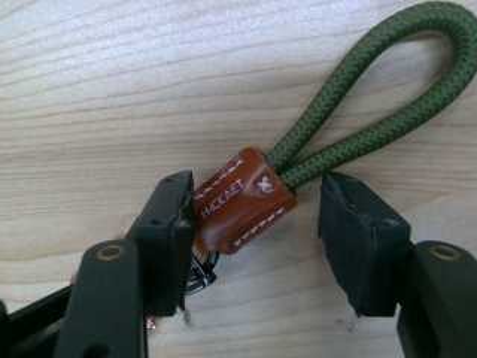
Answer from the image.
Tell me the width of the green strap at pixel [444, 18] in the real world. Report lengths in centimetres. 2.9 centimetres.
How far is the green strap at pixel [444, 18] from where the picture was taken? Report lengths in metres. 0.084 metres.
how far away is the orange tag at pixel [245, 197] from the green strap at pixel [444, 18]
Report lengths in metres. 0.073 metres.
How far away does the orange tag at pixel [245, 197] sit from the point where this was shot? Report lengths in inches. 4.1 inches.
